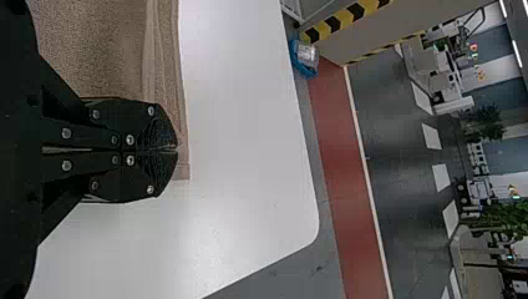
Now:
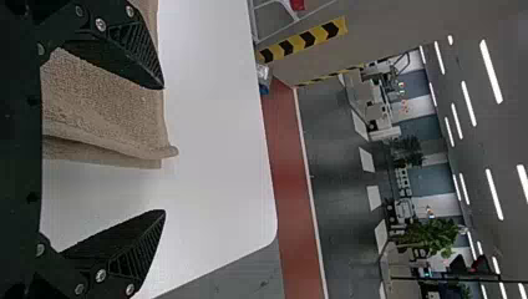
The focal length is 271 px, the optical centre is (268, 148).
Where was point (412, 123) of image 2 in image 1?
[489, 91]
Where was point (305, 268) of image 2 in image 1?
[364, 253]
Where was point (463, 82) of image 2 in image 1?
out of view
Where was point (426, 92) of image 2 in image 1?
[508, 52]
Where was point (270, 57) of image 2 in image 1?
[316, 37]
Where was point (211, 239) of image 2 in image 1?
[246, 244]
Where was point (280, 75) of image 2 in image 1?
[328, 54]
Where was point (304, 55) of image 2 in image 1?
[353, 29]
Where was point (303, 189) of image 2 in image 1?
[358, 172]
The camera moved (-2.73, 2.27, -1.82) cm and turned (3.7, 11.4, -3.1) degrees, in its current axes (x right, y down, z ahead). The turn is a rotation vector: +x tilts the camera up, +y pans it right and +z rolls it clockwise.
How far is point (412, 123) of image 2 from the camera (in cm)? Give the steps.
Same point in image 1: (489, 91)
Lens distortion: small
Corrected for the turn = (489, 91) rotated by (-3.7, -11.4, 3.1) degrees = (411, 124)
Disparity in x = 411 - 412 = -1 px, too small to triangulate
Estimated depth ≈ 1303.7 cm
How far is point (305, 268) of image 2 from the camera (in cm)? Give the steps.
Same point in image 1: (364, 253)
Lens distortion: small
Corrected for the turn = (364, 253) rotated by (-3.7, -11.4, 3.1) degrees = (302, 272)
Disparity in y = 272 - 268 = 4 px, too small to triangulate
Estimated depth ≈ 247.9 cm
